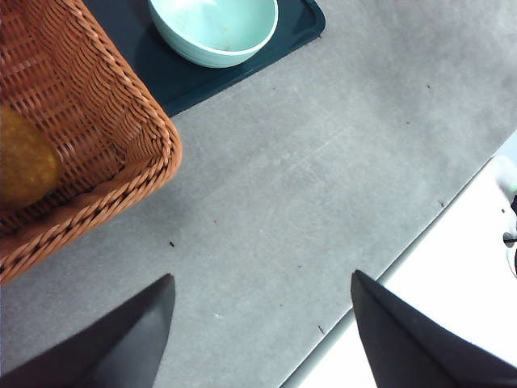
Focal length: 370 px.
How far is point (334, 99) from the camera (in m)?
0.423
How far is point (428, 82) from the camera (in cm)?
49.1
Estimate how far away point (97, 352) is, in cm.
7.7
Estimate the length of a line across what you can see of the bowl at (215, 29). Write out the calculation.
Real span: about 10.1 cm
Opposite edges: (160, 34), (273, 34)
Span in the image = 273 - 160 = 113 px
